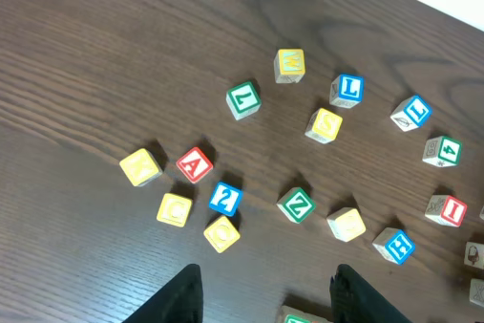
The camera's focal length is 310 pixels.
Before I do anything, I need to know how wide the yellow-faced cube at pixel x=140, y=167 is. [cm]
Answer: approx. 3.3 centimeters
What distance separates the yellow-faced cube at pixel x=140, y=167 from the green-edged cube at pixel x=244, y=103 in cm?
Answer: approx. 13.2 centimeters
